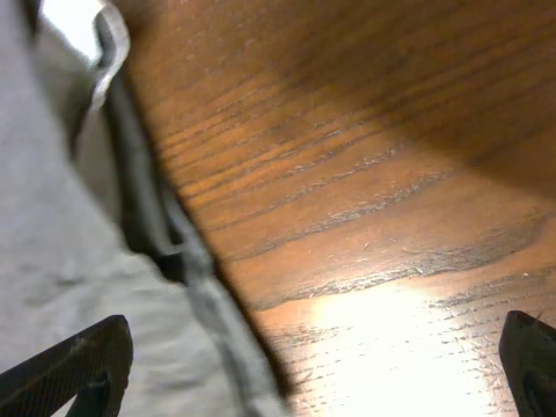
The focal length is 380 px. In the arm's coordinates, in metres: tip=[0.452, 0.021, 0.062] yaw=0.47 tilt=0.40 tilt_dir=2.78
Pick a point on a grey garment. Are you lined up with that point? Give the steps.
Grey garment: pixel (44, 273)
Where the gripper would land: (359, 265)
Gap right in the image ≈ -0.183 m
Gap up in the image ≈ -0.020 m
Image right, in the arm's axes = (cos(yaw), sin(yaw)) = (cos(0.47), sin(0.47)) = (0.892, 0.453)
Image up, in the arm's axes = (-sin(yaw), cos(yaw)) = (-0.453, 0.892)
Move = gap right × image right + gap up × image up = -0.183 × (0.892, 0.453) + (-0.020) × (-0.453, 0.892) = (-0.154, -0.101) m
Target = tip + move = (0.452, 0.021) + (-0.154, -0.101) = (0.298, -0.080) m
Length of the move = √((-0.154)² + (-0.101)²) = 0.184 m
Lined up (within 0.02 m)? 0.184 ≥ 0.02, so no
